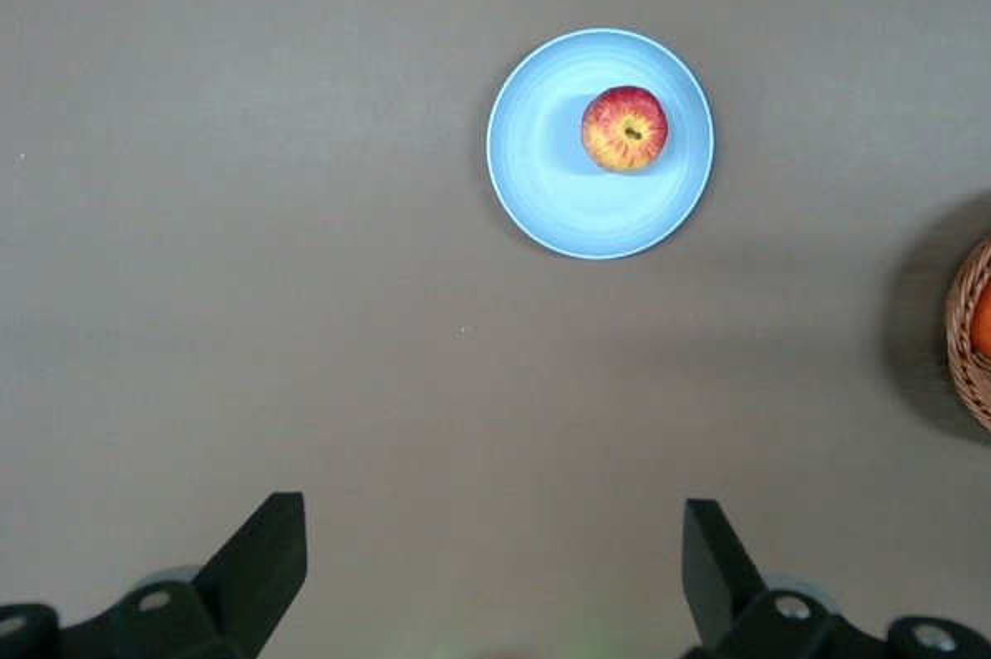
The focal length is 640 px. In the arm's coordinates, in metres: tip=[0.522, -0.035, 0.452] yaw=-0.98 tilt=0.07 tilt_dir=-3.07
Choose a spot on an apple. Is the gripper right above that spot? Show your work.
Apple: at (623, 121)
Going straight down, the gripper lands at: (542, 285)
Error right in the picture ~ 0.070 m
Error up in the picture ~ 0.144 m
Picture right, in the arm's axes = (cos(yaw), sin(yaw)) = (cos(-0.98), sin(-0.98)) = (0.557, -0.830)
Picture up, in the arm's axes = (-sin(yaw), cos(yaw)) = (0.830, 0.557)
Move = error right * picture right + error up * picture up = 0.070 * (0.557, -0.830) + 0.144 * (0.830, 0.557) = (0.159, 0.022) m
Target = tip + move = (0.522, -0.035) + (0.159, 0.022) = (0.681, -0.013) m
Length of the move = sqrt(0.159**2 + 0.022**2) = 0.161 m
Lined up (within 0.02 m)? 0.161 >= 0.02, so no
